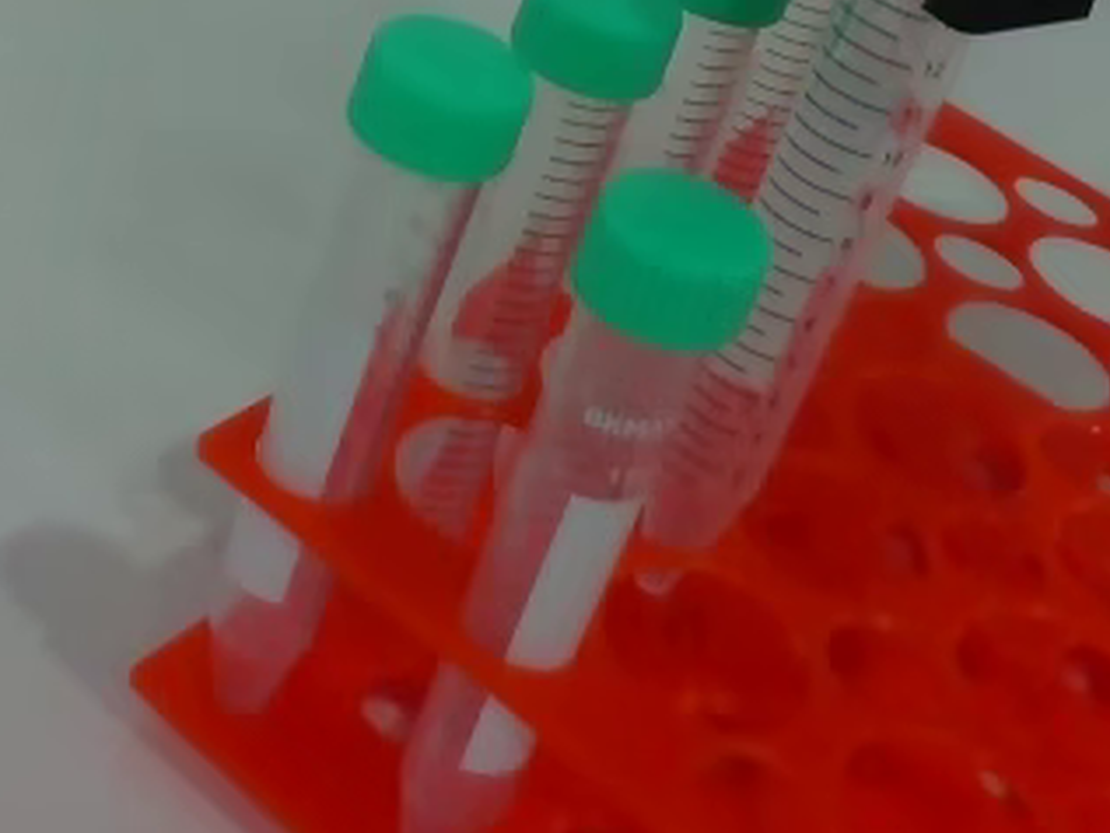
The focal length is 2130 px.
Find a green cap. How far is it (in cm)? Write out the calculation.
Pixel: (674, 260)
Endpoints: (590, 230), (758, 291)
Size in pixels = sqrt((758 - 590)**2 + (291 - 230)**2) = 179 px
True size ~ 1.8 cm
Depth = focal length * true size / size in pixels = 2130 * 1.8 / 179 = 21.4 cm
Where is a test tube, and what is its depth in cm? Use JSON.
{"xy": [439, 96], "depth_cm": 23.2}
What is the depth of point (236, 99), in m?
0.44
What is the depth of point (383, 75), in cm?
23.3
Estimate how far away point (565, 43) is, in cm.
26.7
